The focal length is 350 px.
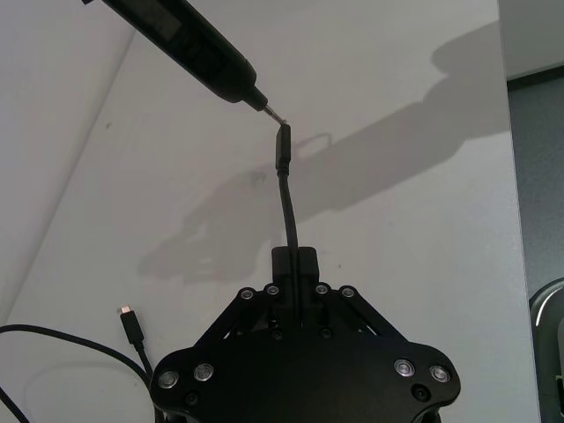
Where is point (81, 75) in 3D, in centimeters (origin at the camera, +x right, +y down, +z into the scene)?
(-26.9, -18.5, 46.2)

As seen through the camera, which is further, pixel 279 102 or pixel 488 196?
pixel 279 102

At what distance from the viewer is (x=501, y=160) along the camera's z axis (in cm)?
24.6

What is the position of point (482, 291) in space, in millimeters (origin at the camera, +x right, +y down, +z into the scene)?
(121, 47, 207)

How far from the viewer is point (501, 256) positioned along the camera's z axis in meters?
0.214

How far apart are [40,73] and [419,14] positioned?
442 mm

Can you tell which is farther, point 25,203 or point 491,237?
point 25,203

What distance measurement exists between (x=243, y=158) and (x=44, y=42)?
319 mm

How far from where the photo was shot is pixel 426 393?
0.103m

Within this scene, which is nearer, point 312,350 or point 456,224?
point 312,350

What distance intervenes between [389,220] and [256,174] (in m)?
0.123

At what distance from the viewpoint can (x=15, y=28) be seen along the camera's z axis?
39.9 centimetres

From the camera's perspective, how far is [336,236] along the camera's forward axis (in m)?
0.253

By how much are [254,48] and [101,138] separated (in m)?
0.216

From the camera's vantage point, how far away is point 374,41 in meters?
0.353

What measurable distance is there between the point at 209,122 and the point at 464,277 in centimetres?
27.9

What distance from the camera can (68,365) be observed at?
0.963 feet

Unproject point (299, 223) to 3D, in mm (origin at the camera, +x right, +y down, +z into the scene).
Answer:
(14, 8, 268)

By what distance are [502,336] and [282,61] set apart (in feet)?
1.076

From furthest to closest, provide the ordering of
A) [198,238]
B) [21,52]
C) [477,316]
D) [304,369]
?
[21,52], [198,238], [477,316], [304,369]

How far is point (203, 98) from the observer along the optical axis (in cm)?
39.5

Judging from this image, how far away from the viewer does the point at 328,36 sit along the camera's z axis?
14.99 inches

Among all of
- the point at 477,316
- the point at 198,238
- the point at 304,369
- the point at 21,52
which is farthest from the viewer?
the point at 21,52
